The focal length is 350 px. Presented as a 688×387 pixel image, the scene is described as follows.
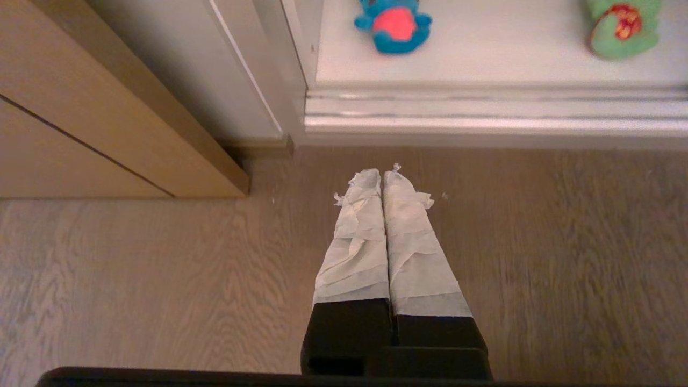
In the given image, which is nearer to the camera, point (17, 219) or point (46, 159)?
point (46, 159)

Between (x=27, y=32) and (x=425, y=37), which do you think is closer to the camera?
(x=27, y=32)

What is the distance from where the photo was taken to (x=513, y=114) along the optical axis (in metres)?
0.67

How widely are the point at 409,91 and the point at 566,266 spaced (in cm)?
44.6

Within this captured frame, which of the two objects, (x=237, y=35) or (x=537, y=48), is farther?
(x=537, y=48)

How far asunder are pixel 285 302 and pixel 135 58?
0.47 meters

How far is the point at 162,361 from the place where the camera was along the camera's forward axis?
646mm

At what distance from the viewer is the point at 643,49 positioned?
2.066 ft

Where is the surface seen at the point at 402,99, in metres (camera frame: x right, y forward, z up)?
(0.117, 0.699, 0.199)

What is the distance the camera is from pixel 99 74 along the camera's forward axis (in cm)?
35.2

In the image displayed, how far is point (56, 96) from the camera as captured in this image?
0.39 meters

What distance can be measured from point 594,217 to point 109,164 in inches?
34.33

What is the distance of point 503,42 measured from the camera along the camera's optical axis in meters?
0.71

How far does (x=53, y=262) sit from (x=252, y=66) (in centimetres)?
61.5

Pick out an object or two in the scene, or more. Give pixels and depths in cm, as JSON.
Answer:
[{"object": "blue toy", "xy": [393, 24], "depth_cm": 66.1}]

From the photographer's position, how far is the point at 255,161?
0.76 metres

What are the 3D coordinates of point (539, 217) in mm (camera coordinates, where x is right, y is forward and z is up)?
(379, 673, -37)

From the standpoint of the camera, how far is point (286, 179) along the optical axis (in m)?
0.74
